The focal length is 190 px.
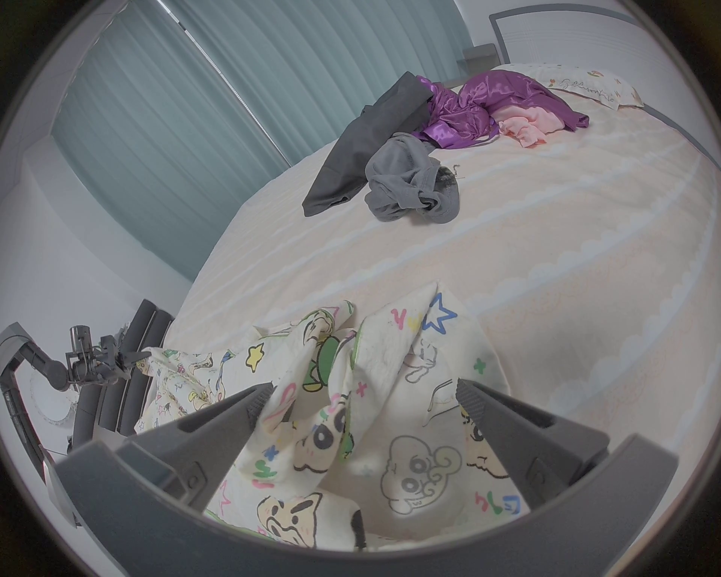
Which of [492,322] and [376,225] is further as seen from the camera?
[376,225]

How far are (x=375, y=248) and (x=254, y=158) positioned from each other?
149.3 centimetres

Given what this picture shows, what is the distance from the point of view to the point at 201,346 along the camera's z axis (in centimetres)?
28.7

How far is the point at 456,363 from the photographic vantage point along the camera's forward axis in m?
0.102

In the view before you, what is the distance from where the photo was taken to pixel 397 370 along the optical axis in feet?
0.362

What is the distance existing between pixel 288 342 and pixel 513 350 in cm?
14.8

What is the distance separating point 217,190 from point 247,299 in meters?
1.572

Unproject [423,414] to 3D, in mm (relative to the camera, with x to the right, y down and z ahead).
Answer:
(37, 74, 99)

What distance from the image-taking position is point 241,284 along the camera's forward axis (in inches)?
13.04

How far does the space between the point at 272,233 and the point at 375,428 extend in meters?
0.423

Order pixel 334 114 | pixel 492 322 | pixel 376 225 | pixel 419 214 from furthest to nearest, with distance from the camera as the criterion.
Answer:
1. pixel 334 114
2. pixel 376 225
3. pixel 419 214
4. pixel 492 322

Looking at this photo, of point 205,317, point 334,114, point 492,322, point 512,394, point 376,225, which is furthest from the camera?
point 334,114

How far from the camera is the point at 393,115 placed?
0.249 meters

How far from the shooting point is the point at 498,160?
0.195 meters

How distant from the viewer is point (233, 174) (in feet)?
3.850

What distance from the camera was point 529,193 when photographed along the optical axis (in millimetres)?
146

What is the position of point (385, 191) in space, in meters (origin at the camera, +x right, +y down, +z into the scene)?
(0.027, -0.102, 0.189)

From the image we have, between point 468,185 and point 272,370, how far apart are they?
0.271 m

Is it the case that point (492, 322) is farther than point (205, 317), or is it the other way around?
point (205, 317)

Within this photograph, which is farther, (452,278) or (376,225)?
(376,225)

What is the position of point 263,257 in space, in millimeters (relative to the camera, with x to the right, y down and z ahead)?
(-186, -61, 350)

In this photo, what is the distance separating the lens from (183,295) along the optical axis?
1.661m
